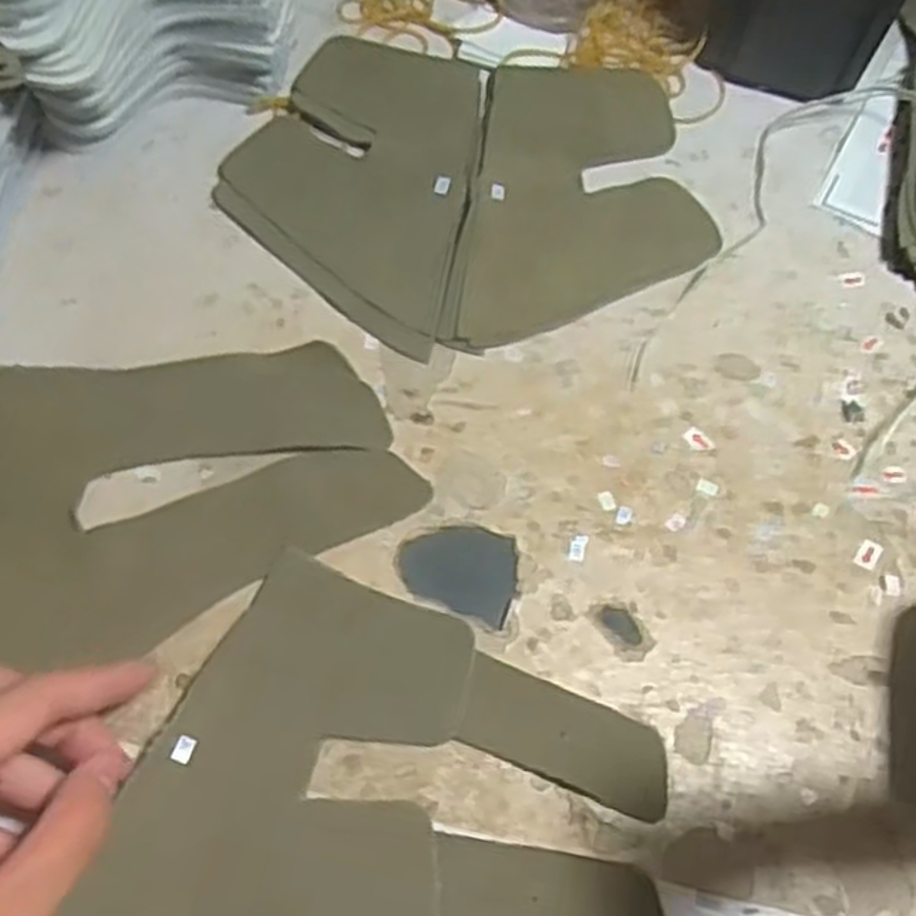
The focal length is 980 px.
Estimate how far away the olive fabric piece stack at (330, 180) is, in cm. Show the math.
Edges: (466, 63), (403, 356)
True size ≈ 12.9 cm
Size in pixels = √((466 - 403)² + (356 - 63)²) = 300 px
Depth = focal length · true size / size in pixels = 980 · 12.9 / 300 = 42.1 cm
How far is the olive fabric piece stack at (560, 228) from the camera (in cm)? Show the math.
Edges: (506, 66), (506, 345)
True size ≈ 12.0 cm
Size in pixels = 345 - 66 = 279 px
Depth = focal length · true size / size in pixels = 980 · 12.0 / 279 = 42.2 cm
